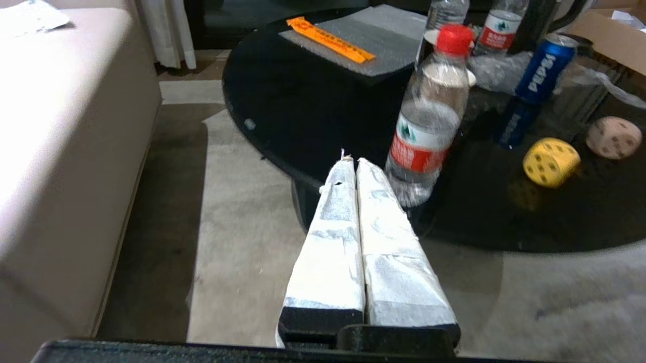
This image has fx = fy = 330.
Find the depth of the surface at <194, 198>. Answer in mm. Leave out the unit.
979
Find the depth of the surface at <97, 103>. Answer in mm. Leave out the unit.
603
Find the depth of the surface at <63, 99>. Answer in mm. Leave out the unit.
547
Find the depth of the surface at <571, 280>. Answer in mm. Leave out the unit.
861
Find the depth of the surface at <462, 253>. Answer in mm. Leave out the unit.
897
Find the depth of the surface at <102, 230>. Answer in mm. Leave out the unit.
595
